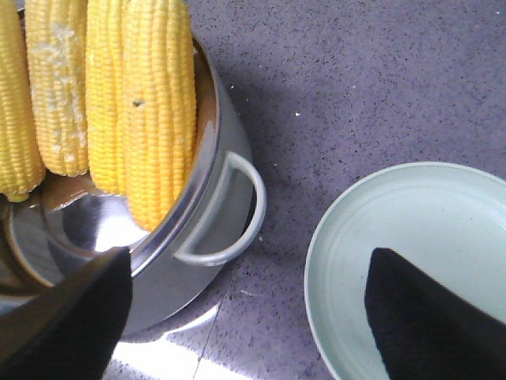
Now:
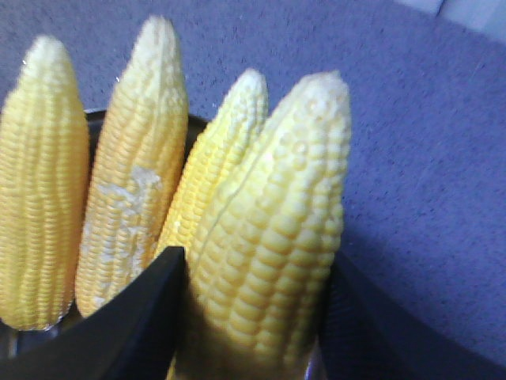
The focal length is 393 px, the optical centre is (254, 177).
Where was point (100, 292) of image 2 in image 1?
[54, 139]
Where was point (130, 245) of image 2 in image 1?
[66, 92]
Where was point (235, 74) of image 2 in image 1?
out of view
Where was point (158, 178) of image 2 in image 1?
[73, 33]
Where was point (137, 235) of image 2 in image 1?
[69, 83]
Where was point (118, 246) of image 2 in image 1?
[57, 95]
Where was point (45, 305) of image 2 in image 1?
[18, 164]
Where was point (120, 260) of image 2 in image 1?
[62, 107]
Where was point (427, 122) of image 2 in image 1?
out of view
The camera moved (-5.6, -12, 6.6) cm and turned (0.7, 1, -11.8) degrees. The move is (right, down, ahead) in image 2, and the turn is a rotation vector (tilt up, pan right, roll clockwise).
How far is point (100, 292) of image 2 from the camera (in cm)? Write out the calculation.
Same point in image 1: (54, 139)
Lens distortion: small
Without the rotation = (54, 139) rotated by (-0.7, -1, 11.8) degrees = (57, 102)
Shift in y = 102 − 292 = -190 px
Pixels from centre = 102 − 177 = -75 px
Depth = (focal length × move down − pixels from centre × move ahead) / shift = (393 × (-12) − (-75) × 6.6) / (-190) = (-4716 − (-495)) / (-190) = -4221 / (-190) = 22.2 cm
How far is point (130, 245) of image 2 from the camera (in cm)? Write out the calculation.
Same point in image 1: (66, 92)
Lens distortion: small
Without the rotation = (66, 92) rotated by (-0.7, -1, 11.8) degrees = (79, 59)
Shift in y = 59 − 245 = -186 px
Pixels from centre = 59 − 177 = -118 px
Depth = (focal length × move down − pixels from centre × move ahead) / shift = (393 × (-12) − (-118) × 6.6) / (-186) = (-4716 − (-778.8)) / (-186) = -3937.2 / (-186) = 21.2 cm
